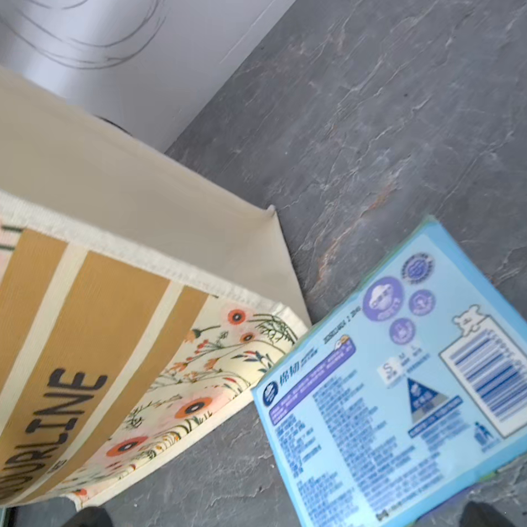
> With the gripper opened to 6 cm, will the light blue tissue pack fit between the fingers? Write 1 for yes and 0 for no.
0
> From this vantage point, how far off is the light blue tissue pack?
15.5 cm.
